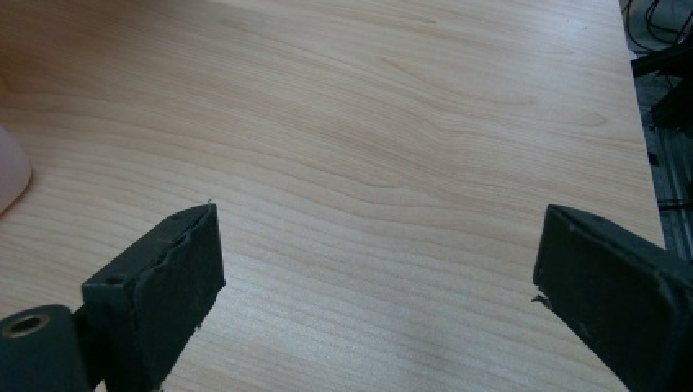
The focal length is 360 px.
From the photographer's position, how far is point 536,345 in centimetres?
13.5

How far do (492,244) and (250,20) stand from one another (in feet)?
0.682

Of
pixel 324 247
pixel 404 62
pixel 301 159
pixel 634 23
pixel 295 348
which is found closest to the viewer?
pixel 295 348

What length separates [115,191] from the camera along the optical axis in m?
0.160

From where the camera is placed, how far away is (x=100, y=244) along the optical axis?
146 mm

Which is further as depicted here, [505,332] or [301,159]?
[301,159]

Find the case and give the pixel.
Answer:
(12, 172)

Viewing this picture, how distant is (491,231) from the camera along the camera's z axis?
0.528 ft

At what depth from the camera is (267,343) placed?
0.424 feet

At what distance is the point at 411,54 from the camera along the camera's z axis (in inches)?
8.98

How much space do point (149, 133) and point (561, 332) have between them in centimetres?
20.8

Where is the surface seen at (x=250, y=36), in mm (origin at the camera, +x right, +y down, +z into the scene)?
(-62, -103, 229)

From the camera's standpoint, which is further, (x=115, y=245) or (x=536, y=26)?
(x=536, y=26)

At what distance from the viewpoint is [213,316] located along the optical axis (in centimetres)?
13.3

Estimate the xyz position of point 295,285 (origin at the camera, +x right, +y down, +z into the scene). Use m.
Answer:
(-0.020, 0.036, 0.142)

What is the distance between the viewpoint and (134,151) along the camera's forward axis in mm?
174

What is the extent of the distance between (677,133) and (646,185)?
1.206 meters

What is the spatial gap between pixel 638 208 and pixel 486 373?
118 millimetres
